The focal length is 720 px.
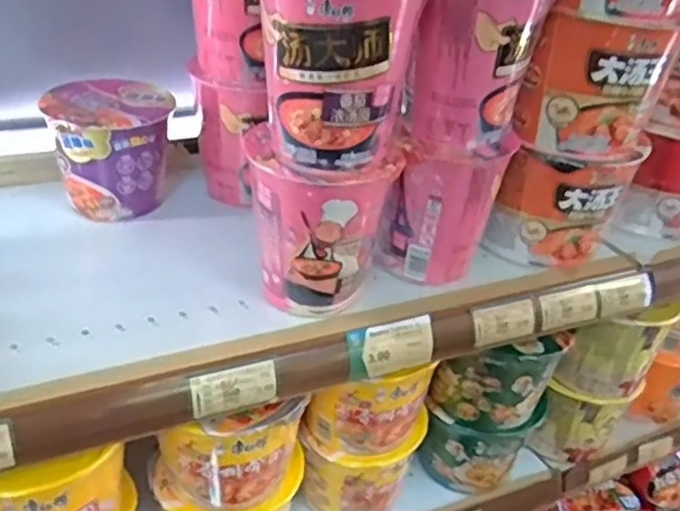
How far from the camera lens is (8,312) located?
1.650 feet

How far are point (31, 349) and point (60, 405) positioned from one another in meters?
0.060

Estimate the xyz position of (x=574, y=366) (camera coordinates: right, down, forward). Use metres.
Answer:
(0.240, 0.114, 0.736)

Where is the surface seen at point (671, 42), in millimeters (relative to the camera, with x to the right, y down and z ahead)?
(243, -156, 528)

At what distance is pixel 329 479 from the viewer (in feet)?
2.208

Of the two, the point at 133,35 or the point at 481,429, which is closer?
the point at 133,35

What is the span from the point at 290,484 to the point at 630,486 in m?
0.623

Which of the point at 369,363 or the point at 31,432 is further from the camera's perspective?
the point at 369,363

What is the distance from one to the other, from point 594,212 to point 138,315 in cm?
37.0

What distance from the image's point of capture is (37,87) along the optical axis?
0.625 m

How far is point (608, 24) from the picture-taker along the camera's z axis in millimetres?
507

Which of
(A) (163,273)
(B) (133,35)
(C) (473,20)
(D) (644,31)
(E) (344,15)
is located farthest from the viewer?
(B) (133,35)

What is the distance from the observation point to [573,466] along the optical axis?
31.32 inches

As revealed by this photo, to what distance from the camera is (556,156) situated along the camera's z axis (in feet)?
1.854

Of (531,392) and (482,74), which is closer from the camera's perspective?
(482,74)

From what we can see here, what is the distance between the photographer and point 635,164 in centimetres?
58.0

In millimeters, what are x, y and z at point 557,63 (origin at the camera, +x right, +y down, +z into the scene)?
(160, -142, 531)

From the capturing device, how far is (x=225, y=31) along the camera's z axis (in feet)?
1.895

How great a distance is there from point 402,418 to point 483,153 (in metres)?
0.248

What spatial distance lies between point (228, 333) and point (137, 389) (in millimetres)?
87

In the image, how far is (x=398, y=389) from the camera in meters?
0.604

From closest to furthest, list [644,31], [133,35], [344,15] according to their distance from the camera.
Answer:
[344,15] < [644,31] < [133,35]

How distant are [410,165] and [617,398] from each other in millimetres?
387
